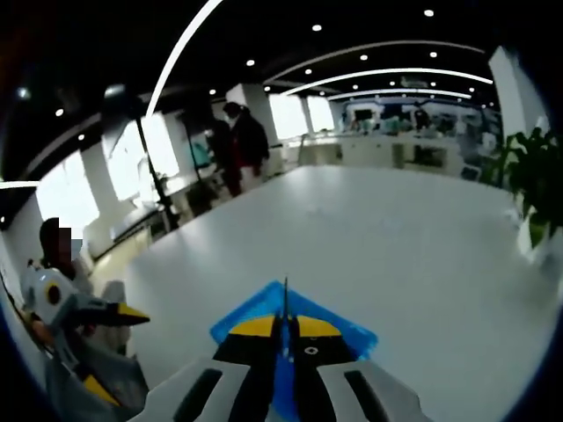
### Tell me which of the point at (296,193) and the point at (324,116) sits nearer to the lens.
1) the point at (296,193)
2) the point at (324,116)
1

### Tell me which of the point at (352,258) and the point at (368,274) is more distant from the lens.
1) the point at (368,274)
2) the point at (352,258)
2

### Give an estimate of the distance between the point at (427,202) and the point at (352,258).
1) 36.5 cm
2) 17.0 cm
1

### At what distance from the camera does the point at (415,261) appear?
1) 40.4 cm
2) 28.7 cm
2

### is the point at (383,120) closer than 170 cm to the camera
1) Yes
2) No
2

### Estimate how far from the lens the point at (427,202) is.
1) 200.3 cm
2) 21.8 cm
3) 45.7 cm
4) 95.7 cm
3

